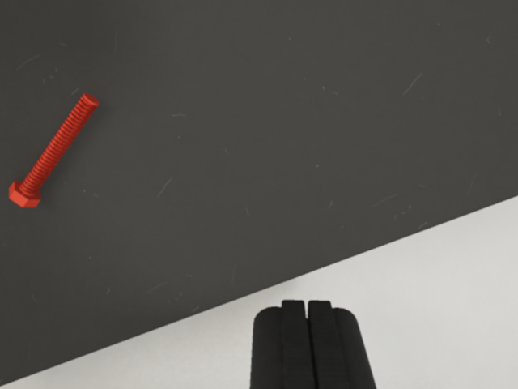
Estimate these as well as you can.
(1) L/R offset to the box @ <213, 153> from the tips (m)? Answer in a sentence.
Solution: The arm's lateral step to align the jaws with the box @ <213, 153> is 0.023 m to the left.
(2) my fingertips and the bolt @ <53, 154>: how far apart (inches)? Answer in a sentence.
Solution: The Euclidean distance from the gripper fingertips to the bolt @ <53, 154> is 2.9 in.
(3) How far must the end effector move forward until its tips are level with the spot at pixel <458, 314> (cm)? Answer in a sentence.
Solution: Along the gripper's pointing direction, the spot at pixel <458, 314> lies ahead of the fingertips by 3.4 cm.
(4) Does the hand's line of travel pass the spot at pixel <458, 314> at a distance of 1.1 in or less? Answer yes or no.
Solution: no
